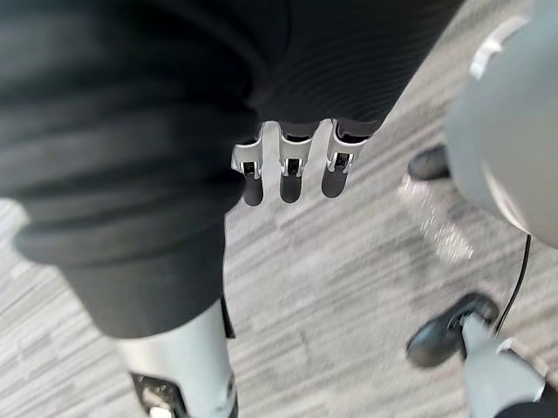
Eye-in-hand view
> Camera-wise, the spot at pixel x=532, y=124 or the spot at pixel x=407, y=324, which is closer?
the spot at pixel x=532, y=124
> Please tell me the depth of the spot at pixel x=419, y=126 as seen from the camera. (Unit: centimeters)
54.2 cm
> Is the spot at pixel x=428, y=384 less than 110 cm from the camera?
yep
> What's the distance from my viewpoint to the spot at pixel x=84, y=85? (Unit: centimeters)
3.8 cm
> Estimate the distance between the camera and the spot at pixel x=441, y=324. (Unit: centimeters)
51.1 cm
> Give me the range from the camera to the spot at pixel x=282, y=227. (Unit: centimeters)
62.1 cm
